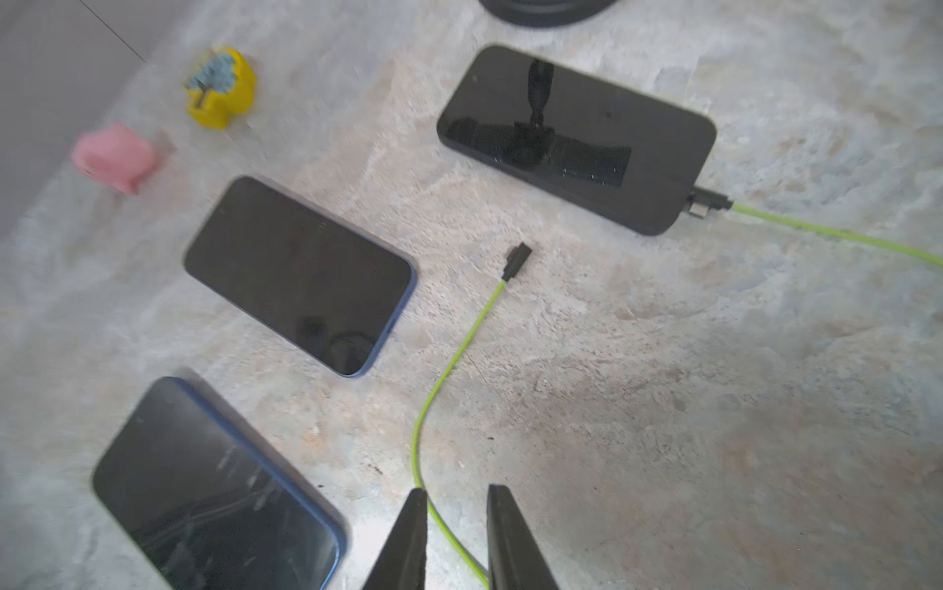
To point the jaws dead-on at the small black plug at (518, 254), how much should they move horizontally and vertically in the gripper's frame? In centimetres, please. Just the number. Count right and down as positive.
[3.2, -3.4]
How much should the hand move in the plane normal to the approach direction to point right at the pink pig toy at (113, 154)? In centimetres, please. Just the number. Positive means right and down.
[-24.4, -7.8]
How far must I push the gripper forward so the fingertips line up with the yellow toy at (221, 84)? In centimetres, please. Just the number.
22.8
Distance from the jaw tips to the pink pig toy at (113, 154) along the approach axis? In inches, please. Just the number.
7.5
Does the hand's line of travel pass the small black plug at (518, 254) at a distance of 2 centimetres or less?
No.
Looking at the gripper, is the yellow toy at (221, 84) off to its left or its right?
left
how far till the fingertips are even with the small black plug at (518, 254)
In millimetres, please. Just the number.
112
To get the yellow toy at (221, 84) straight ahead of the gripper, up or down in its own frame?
up
